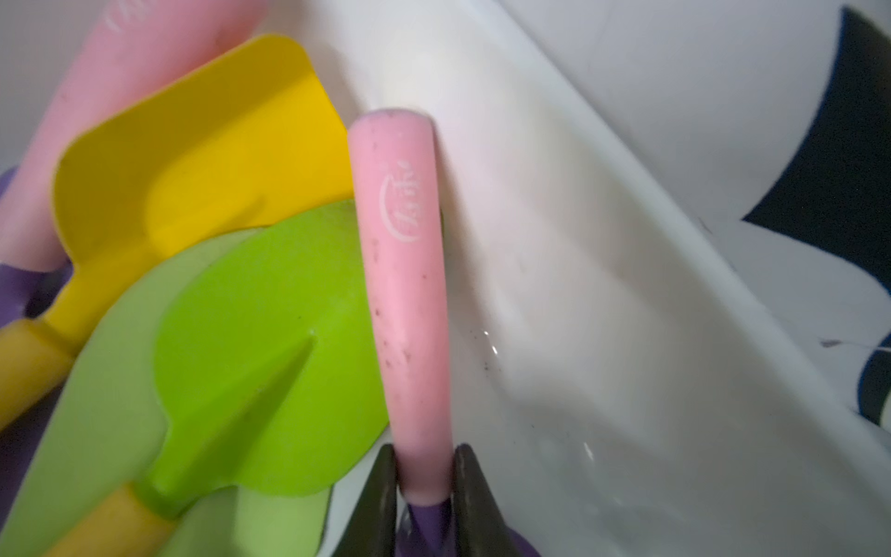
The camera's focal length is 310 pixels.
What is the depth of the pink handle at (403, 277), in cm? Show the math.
Actual size: about 9.3 cm
Opposite edges: (388, 110), (424, 505)
Apparent size = sqrt((424 - 388)^2 + (505 - 110)^2) = 397 px
Distance = focal length * actual size / apparent size = 310 * 9.3 / 397 = 7.3 cm
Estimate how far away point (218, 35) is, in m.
0.080
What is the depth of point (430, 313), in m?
0.081
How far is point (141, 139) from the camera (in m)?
0.083
